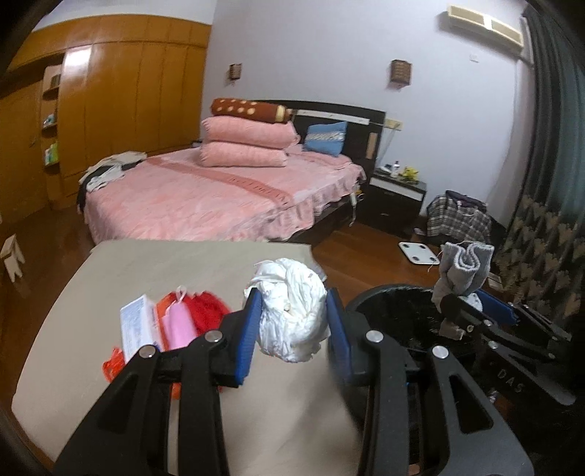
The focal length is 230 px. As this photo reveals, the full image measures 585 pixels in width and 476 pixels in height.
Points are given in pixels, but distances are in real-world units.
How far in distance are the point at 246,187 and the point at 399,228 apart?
1.336 metres

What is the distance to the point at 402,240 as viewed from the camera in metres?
1.750

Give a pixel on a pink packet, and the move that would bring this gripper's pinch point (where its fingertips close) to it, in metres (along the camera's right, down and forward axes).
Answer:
(177, 326), offset (-0.145, 0.072, 0.109)

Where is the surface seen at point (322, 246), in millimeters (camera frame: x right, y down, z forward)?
(196, 38, 1547)

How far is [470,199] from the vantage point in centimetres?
151.3

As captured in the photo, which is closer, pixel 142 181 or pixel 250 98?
pixel 142 181

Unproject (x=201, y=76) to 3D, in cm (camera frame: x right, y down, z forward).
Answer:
(-147.7, -261.9, 265.7)

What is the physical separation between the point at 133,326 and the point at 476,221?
2146 mm

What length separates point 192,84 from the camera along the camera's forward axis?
2.606m

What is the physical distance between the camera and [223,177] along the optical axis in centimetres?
117.5

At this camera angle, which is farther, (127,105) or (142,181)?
(127,105)

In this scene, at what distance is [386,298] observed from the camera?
0.419m

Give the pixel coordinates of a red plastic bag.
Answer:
(113, 366)

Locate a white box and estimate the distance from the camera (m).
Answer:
(137, 326), 0.233 m

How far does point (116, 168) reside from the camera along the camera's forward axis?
1.183 m

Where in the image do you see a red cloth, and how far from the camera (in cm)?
(207, 308), 28.9 cm

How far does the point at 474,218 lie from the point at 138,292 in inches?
83.99

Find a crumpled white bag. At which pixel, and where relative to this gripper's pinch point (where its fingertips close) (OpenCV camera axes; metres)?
[293, 311], offset (0.000, 0.002, -0.017)

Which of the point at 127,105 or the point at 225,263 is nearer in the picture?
the point at 225,263

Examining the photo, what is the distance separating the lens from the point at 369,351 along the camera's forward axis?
7.1cm

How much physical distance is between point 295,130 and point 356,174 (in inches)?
35.82

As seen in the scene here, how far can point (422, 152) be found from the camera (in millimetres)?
1719
